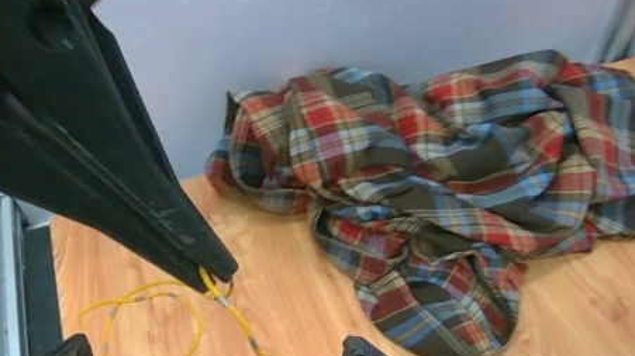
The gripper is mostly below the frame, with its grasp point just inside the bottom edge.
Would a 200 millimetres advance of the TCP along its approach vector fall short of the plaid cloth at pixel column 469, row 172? Yes
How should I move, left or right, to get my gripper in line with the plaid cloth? Right
